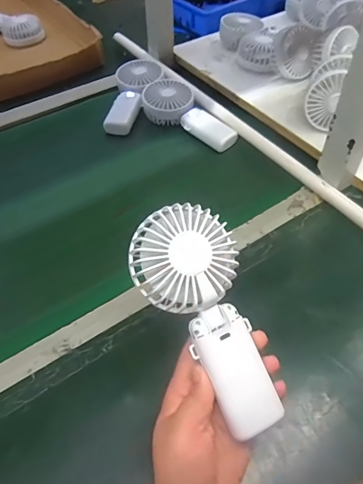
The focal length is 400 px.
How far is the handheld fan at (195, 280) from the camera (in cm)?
31.4
